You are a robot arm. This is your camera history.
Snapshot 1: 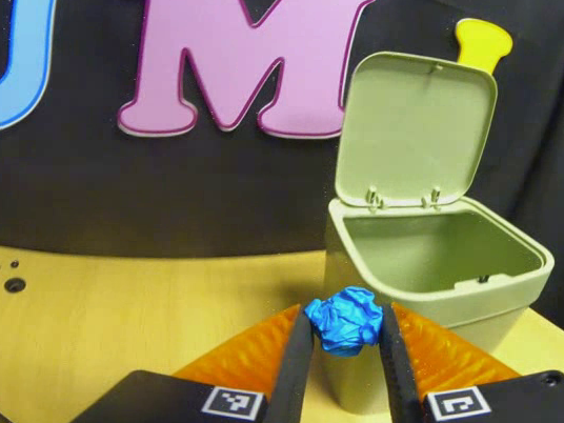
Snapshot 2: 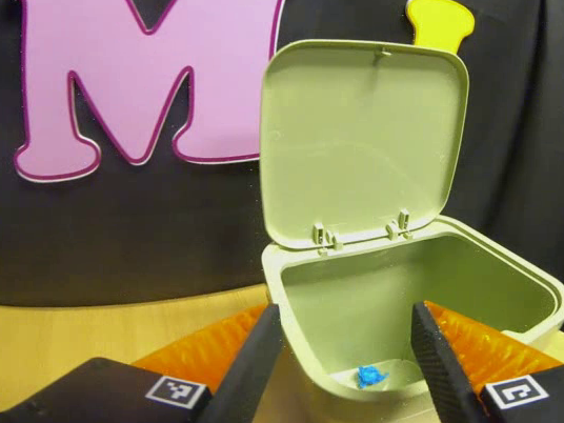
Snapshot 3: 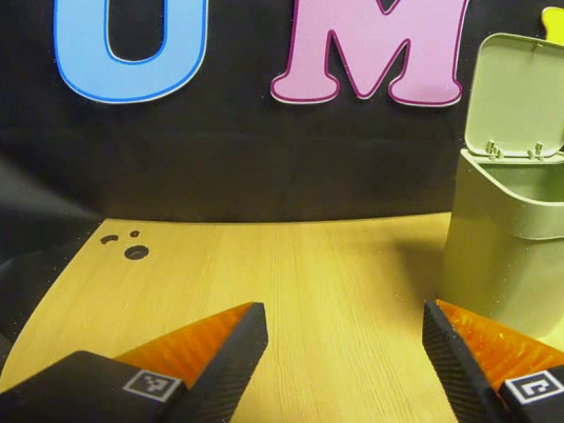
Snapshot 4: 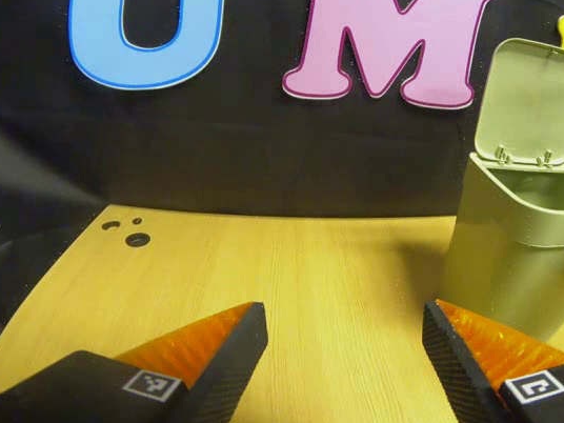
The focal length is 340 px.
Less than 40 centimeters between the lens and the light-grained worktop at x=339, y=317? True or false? False.
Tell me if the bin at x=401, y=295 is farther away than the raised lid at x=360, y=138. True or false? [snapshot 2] True.
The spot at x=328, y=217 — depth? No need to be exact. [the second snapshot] The camera is 29 centimeters from the spot at x=328, y=217.
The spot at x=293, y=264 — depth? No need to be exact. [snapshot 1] Maybe 69 centimeters.
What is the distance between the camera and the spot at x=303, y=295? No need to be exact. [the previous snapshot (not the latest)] 55 centimeters.
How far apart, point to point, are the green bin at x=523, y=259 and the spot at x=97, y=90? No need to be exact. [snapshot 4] roughly 70 centimeters
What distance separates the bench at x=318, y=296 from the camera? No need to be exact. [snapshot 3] About 55 centimeters from the camera.
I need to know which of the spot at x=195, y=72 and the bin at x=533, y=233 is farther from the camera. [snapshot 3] The spot at x=195, y=72 is deeper.
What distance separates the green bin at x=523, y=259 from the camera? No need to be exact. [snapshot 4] 28 centimeters.
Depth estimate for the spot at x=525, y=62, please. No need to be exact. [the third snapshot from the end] Somewhere near 51 centimeters.
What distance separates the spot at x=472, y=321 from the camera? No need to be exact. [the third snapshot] Close to 12 centimeters.
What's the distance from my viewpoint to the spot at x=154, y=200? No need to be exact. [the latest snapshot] Approximately 72 centimeters.
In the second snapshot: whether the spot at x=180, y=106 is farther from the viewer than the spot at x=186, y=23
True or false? True.
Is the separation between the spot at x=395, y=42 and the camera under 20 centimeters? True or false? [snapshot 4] False.
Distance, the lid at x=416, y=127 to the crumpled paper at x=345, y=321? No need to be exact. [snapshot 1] Roughly 29 centimeters in a straight line.
